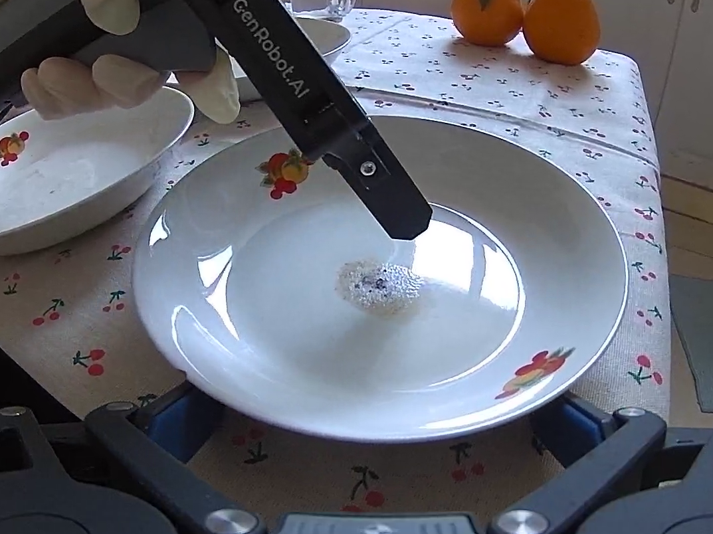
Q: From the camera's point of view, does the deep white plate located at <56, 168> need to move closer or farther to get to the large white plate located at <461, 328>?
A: Closer.
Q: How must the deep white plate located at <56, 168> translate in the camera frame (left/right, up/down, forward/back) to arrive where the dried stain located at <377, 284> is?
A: Right by 205 mm / down by 70 mm / back by 74 mm.
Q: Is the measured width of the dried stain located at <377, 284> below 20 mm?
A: Nope.
